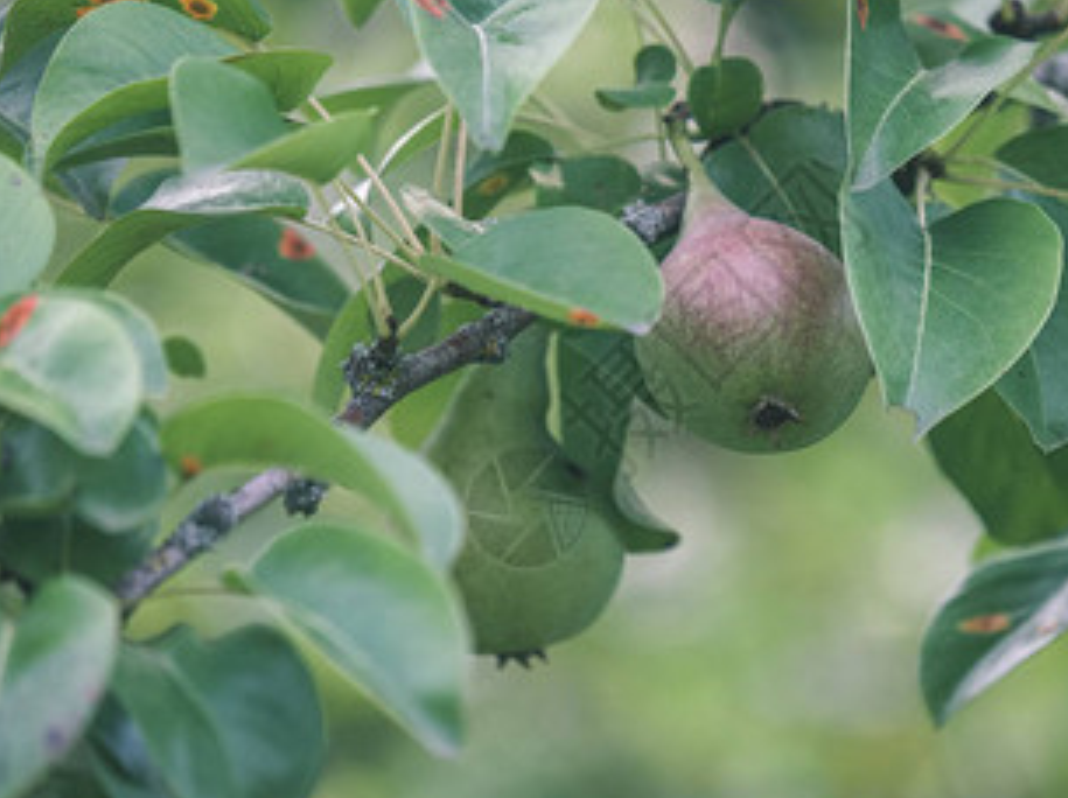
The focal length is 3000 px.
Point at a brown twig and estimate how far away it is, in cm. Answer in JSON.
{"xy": [362, 411], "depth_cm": 64.6}
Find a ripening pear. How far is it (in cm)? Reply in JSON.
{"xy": [523, 512], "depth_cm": 73.7}
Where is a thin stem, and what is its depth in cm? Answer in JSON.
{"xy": [1034, 190], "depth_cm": 72.8}
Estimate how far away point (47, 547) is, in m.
0.587
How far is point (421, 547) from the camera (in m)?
0.535
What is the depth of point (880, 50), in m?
0.685
